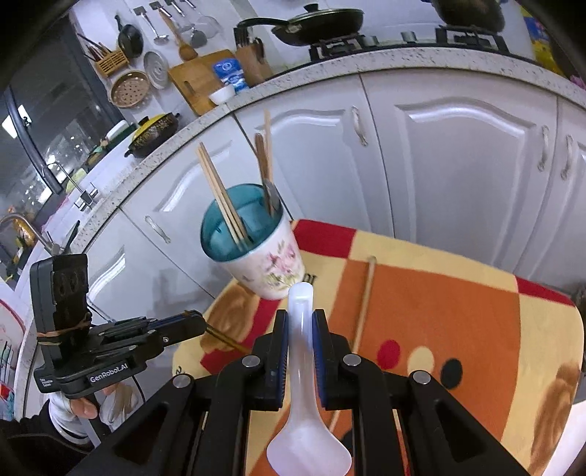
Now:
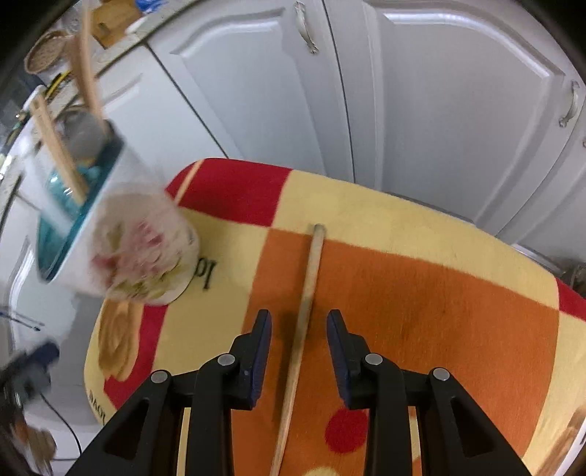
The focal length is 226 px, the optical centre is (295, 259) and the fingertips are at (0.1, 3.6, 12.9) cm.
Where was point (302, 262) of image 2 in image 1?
[364, 276]
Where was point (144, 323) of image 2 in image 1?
[259, 312]
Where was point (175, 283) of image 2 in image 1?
[292, 283]
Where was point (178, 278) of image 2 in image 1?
[294, 281]
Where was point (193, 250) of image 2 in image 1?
[302, 269]
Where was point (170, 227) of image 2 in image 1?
[296, 252]
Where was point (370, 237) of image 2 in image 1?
[399, 262]
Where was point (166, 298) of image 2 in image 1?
[283, 293]
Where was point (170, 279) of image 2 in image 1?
[291, 280]
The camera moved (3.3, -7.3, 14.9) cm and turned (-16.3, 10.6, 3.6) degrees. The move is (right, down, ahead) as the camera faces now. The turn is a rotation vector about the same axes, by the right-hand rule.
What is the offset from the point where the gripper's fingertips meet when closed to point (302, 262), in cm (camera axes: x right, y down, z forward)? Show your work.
Match in image 1: (364, 276)
Lens distortion: small
With the camera's turn undone = (364, 276) rotated by (16.3, -10.6, -3.6) degrees = (320, 208)
Disparity in y = 208 - 262 = -54 px
Pixels from centre = 208 - 259 = -51 px
Depth = (focal length · move down - pixels from centre · move ahead) / disparity = (226 · (-7.3) - (-51) · 14.9) / (-54) = (-1649.8 - (-759.9)) / (-54) = -889.9 / (-54) = 16.5 cm
Right of the camera = (x - centre x) · depth / focal length = (302 - 295) · 16.5 / 226 = 0.5 cm
Down from the camera = (y - centre y) · depth / focal length = (262 - 259) · 16.5 / 226 = 0.2 cm
Offset = (right, down, depth) - fingertips = (0.5, 0.2, 16.5) - (0.1, 3.6, 12.9) = (0.4, -3.4, 3.6) cm
Between the fingers? no
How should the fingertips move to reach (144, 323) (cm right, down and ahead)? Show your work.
Match in image 1: (259, 312)
Lens distortion: too large to triangulate
Depth ≈ 17.9 cm
Right of the camera ≈ -14.7 cm
Down from the camera ≈ 6.2 cm
Offset = (right, down, depth) - fingertips = (-14.7, 6.2, 17.9) - (0.1, 3.6, 12.9) = (-14.8, 2.6, 5.0) cm
Between the fingers? no
